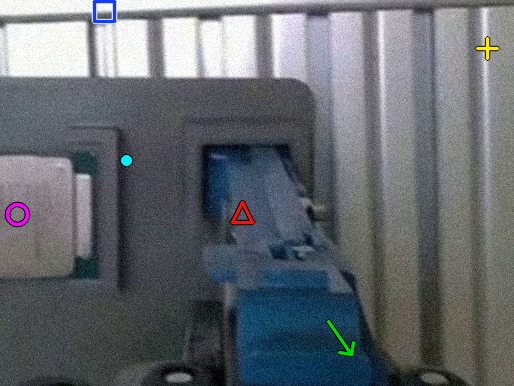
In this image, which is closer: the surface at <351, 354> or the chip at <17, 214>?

the surface at <351, 354>

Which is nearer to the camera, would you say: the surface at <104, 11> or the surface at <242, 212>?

the surface at <242, 212>

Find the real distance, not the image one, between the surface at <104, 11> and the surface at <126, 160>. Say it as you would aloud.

six centimetres

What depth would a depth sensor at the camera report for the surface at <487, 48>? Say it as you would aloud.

twenty-eight centimetres

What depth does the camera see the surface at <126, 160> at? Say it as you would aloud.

twenty-five centimetres

